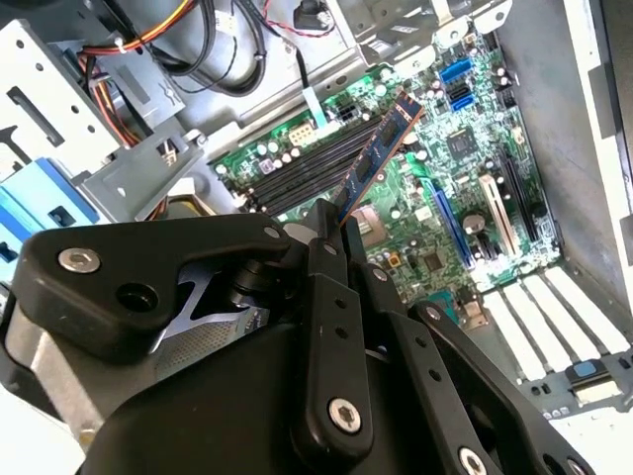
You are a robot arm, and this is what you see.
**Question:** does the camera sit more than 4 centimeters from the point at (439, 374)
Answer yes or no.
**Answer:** Yes

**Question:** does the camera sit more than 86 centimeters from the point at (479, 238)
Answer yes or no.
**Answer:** No

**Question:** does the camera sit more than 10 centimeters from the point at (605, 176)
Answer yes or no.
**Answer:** Yes

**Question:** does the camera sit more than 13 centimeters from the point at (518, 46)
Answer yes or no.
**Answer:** Yes

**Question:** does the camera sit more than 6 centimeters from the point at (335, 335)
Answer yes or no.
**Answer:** Yes

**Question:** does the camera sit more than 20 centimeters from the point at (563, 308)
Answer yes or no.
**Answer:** Yes

